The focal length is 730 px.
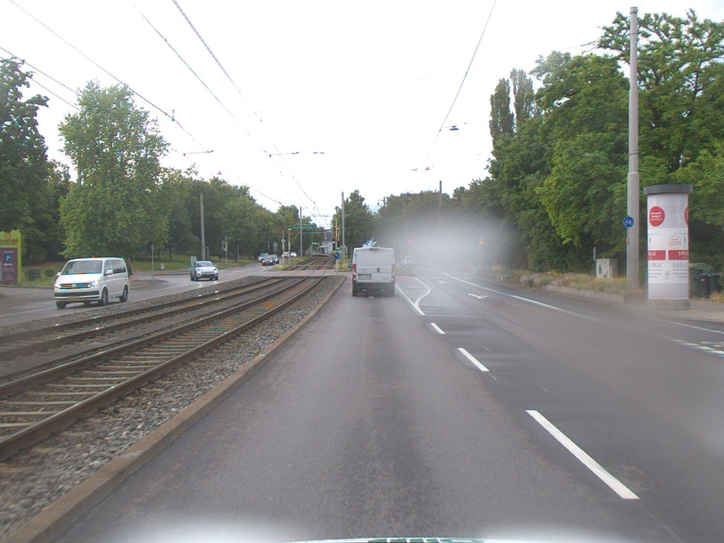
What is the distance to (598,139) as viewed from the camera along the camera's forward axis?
39864 mm

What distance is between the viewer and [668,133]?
128 feet

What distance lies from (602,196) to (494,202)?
24.7 metres

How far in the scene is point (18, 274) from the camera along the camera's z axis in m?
49.3

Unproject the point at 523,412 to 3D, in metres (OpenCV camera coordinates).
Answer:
(1.81, 1.50, 8.15)

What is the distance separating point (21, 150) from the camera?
35498mm

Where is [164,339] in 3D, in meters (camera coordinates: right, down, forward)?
(-4.49, 1.46, 16.77)

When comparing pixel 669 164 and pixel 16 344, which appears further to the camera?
pixel 669 164

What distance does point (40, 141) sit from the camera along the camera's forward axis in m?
36.1

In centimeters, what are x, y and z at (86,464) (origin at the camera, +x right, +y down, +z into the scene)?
(-218, 145, 589)

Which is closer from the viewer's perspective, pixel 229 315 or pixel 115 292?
pixel 229 315

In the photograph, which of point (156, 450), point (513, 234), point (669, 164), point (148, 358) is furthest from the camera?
point (513, 234)

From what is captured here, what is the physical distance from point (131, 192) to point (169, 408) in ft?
194

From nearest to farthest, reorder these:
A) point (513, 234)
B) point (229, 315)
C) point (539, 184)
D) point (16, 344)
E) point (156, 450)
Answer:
point (156, 450)
point (16, 344)
point (229, 315)
point (539, 184)
point (513, 234)

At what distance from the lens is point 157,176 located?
65.6m

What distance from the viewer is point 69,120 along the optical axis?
217ft

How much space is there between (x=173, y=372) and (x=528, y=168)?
5221 centimetres

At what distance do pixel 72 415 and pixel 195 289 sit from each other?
3351 centimetres

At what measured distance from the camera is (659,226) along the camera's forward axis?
25459 millimetres

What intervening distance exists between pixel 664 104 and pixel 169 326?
28.7m

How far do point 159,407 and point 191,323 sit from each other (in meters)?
13.8

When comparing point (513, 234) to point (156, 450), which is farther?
point (513, 234)

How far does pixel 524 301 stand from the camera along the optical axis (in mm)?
30884
